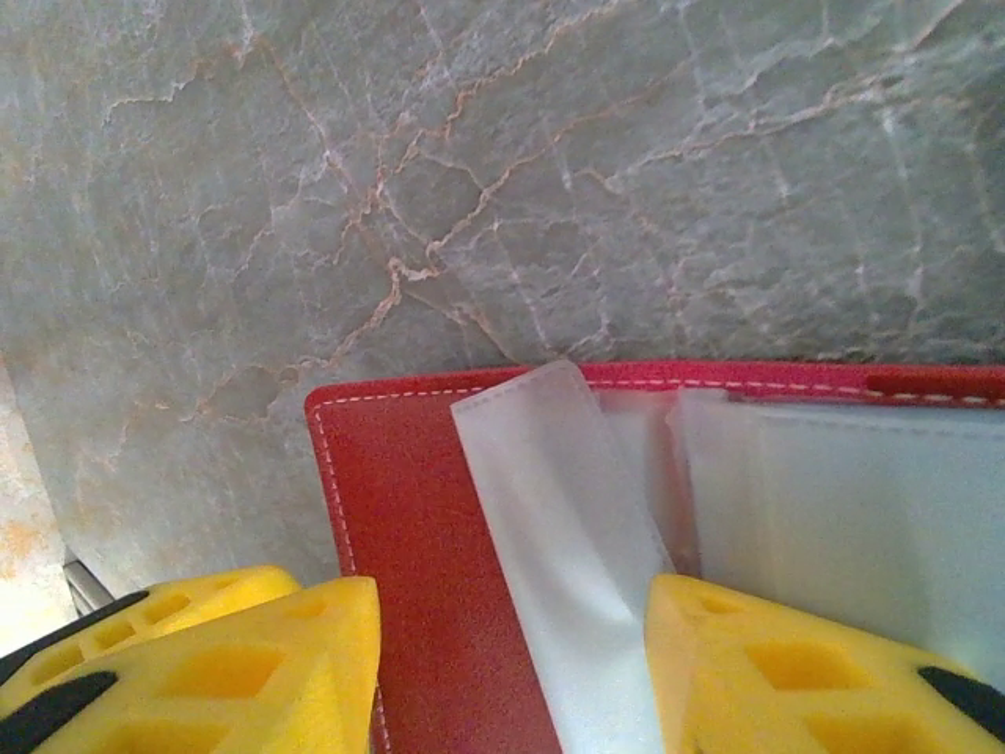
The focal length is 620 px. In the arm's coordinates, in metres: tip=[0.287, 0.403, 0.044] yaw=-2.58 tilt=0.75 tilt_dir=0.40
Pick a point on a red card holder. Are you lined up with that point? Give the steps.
Red card holder: at (459, 690)
Going straight down, the gripper lands at: (548, 574)
Offset right in the image ≈ -0.022 m
Offset up in the image ≈ -0.041 m
Image right, in the arm's axes = (cos(yaw), sin(yaw)) = (cos(-2.58), sin(-2.58)) = (-0.846, -0.533)
Image up, in the arm's axes = (-sin(yaw), cos(yaw)) = (0.533, -0.846)
Move = offset right * image right + offset up * image up = -0.022 * (-0.846, -0.533) + (-0.041) * (0.533, -0.846) = (-0.003, 0.046) m
Target = tip + move = (0.287, 0.403) + (-0.003, 0.046) = (0.284, 0.449) m
Distance to move = sqrt((-0.003)^2 + 0.046^2) = 0.046 m
Lined up (within 0.02 m)? 0.046 >= 0.02, so no
